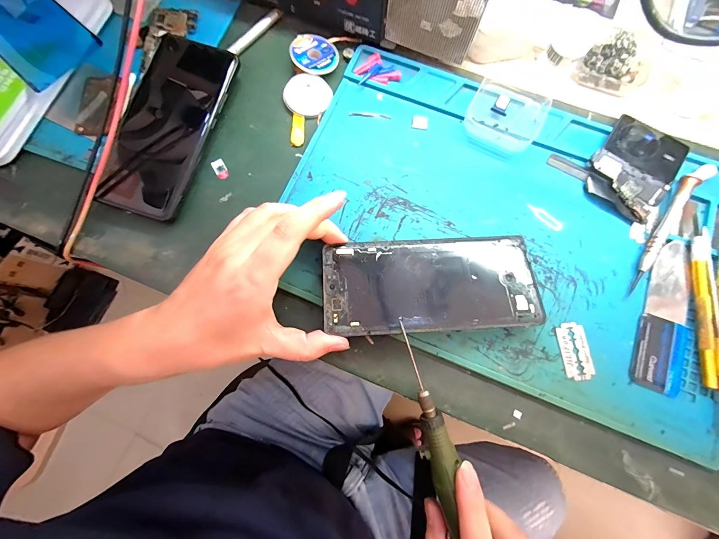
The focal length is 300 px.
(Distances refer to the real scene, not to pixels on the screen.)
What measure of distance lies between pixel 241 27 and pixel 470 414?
1.350 ft

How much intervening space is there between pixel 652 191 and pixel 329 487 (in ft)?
1.430

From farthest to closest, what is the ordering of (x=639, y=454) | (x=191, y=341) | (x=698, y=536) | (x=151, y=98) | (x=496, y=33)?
(x=698, y=536) → (x=151, y=98) → (x=496, y=33) → (x=639, y=454) → (x=191, y=341)

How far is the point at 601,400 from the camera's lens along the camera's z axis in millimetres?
224

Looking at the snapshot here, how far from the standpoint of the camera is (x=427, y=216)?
0.260 meters

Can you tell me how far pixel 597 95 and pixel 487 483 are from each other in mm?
541

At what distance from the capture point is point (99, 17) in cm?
29.4

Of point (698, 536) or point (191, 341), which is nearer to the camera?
point (191, 341)

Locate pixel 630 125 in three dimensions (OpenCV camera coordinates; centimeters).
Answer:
(24.2, -12.9, 26.9)

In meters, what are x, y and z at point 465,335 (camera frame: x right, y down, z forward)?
(0.083, 0.052, 0.237)

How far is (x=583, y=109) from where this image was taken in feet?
0.934

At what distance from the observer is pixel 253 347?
0.208m

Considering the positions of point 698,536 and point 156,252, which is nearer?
point 156,252

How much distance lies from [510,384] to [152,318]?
26.3 cm

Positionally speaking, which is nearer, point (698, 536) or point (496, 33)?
point (496, 33)

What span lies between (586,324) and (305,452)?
35.4cm

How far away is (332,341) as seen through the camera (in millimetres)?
211

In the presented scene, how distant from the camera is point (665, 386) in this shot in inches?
8.83

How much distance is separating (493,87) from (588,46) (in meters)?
0.106

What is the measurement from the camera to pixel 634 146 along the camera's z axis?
266 mm

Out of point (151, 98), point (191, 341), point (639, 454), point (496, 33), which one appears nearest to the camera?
point (191, 341)

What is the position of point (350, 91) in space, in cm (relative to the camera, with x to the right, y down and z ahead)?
(-0.8, -16.9, 28.7)

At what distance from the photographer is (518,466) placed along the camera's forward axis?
0.494m
